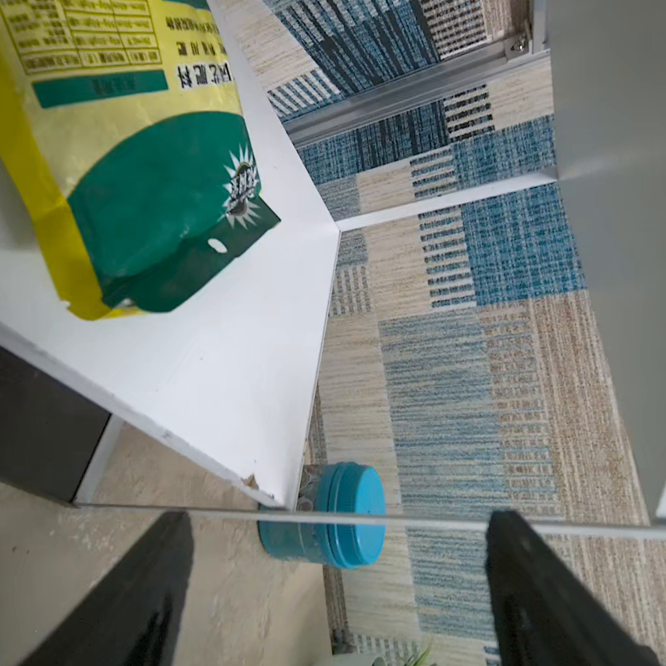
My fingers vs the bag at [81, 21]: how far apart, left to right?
left by 7.2 cm

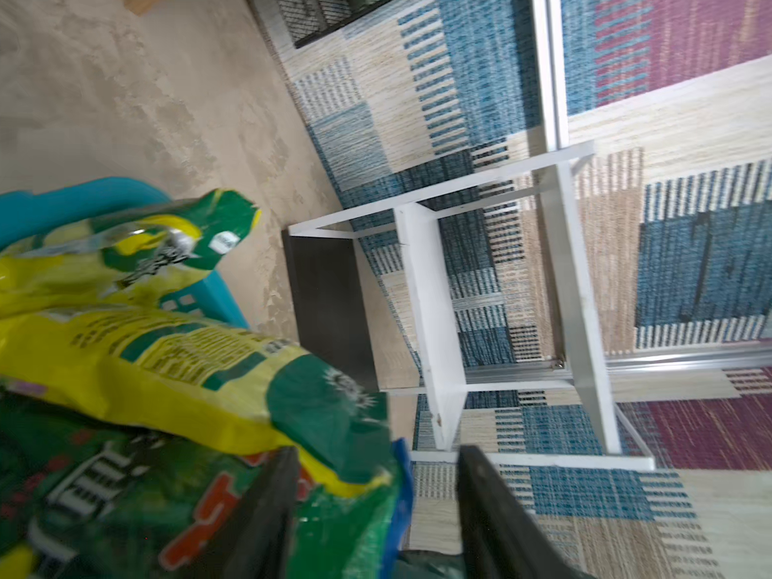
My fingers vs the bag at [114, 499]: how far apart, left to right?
left by 8.3 cm

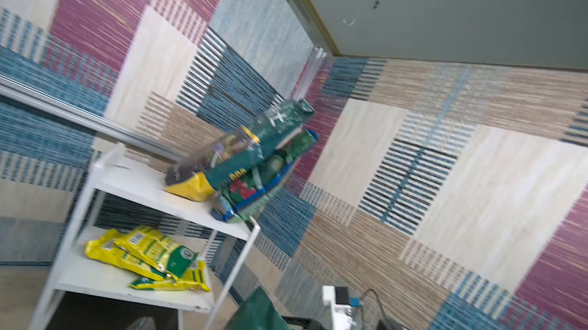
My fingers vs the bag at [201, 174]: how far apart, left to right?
left by 12.2 cm

